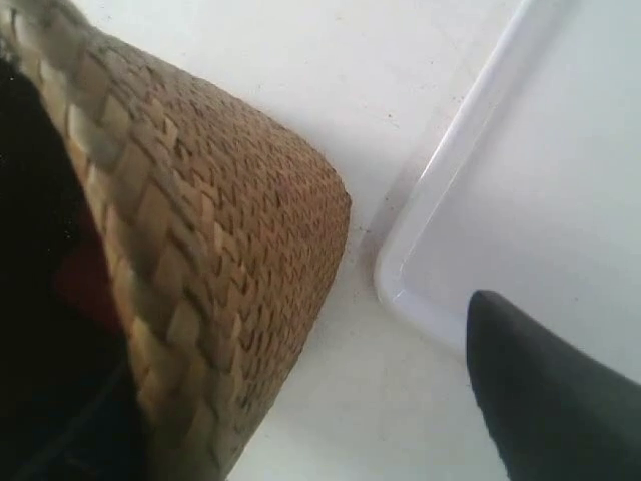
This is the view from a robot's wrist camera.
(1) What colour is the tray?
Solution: The tray is white.
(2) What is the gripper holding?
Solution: Nothing that can be seen
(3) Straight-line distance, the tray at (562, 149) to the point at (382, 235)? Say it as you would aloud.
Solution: twelve centimetres
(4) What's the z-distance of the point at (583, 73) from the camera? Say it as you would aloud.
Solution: twenty-nine centimetres
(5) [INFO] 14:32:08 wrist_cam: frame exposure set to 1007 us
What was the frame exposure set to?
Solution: The frame exposure was set to 1007 us.
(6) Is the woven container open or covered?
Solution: The woven container is open at the top.
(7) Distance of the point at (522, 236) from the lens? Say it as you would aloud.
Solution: thirty centimetres
